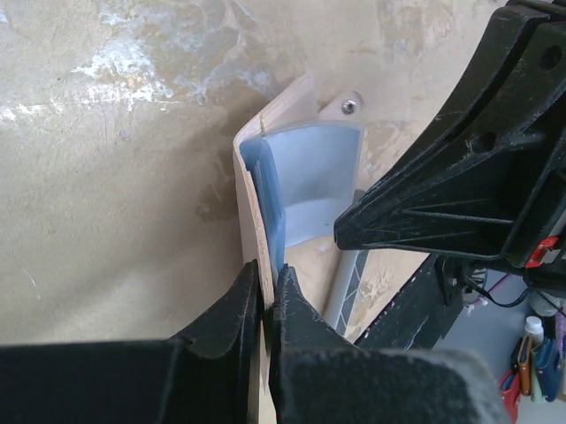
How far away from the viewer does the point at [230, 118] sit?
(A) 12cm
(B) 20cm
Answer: B
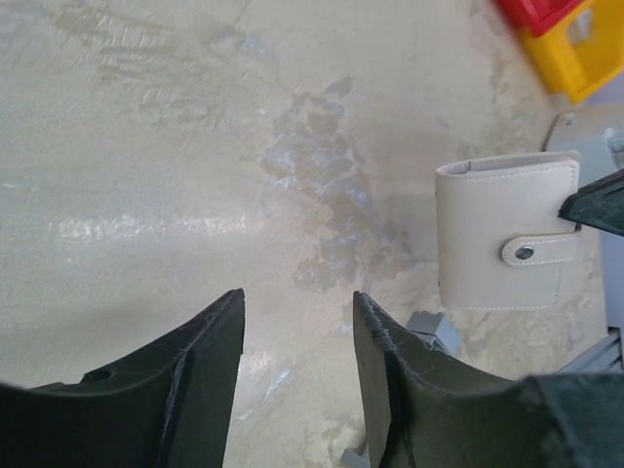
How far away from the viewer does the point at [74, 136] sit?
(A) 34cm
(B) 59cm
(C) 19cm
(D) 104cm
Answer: C
